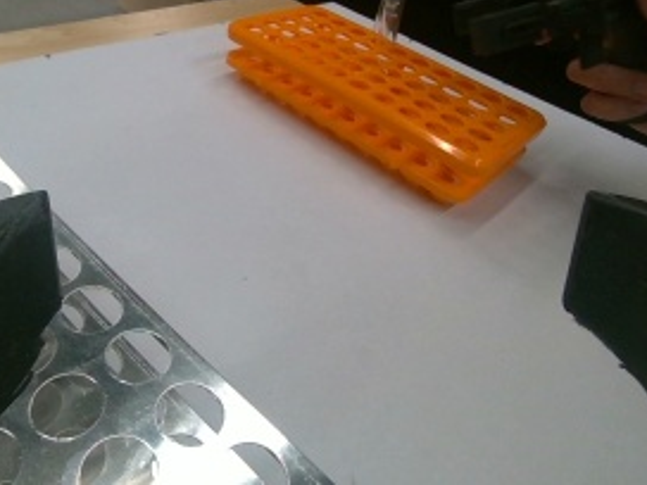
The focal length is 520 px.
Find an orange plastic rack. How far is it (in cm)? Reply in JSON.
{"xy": [422, 120], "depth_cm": 35.7}
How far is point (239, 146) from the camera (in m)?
0.382
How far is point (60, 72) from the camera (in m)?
0.421
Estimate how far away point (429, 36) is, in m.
1.237
